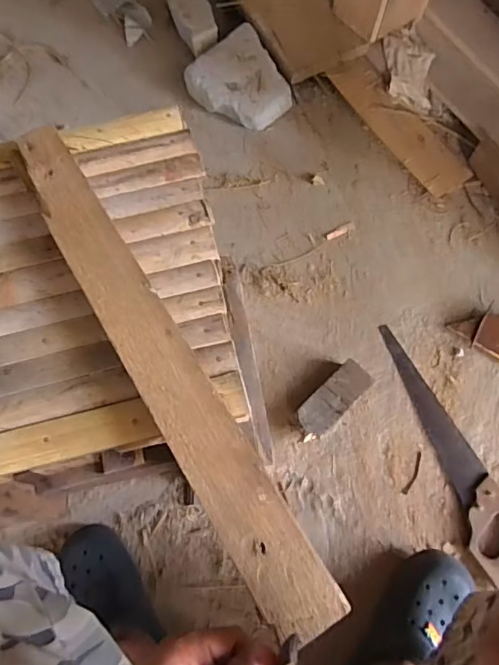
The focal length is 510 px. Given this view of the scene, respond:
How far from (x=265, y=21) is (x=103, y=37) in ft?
1.304

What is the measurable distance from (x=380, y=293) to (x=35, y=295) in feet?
2.022

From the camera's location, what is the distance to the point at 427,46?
1.052m

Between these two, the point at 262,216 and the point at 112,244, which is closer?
the point at 112,244

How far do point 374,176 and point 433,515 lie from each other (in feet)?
2.094

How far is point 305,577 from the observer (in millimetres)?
375

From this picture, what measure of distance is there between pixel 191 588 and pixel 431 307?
0.614m

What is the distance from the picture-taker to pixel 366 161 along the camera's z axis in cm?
103.5

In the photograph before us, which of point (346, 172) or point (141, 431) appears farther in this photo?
point (346, 172)

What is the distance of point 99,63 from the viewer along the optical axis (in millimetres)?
1184

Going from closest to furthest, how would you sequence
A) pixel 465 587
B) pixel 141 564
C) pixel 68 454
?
pixel 68 454 < pixel 465 587 < pixel 141 564

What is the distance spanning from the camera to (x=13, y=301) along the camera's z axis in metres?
0.511

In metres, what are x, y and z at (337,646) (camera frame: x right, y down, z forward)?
(0.126, 0.453, 0.738)

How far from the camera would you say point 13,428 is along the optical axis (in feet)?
1.514

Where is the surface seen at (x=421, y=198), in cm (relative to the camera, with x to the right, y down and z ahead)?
(33.4, -26.0, 99.6)

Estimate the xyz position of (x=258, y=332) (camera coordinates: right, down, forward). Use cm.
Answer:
(1.7, 0.1, 91.4)

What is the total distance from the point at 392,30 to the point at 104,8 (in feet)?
2.268

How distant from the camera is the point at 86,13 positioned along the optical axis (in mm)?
1245

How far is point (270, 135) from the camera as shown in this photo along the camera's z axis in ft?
3.522

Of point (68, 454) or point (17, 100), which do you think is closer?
point (68, 454)

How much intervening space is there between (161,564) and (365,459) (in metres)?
0.356

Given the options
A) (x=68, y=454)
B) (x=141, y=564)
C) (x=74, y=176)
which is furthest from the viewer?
(x=141, y=564)

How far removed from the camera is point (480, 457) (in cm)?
81.8
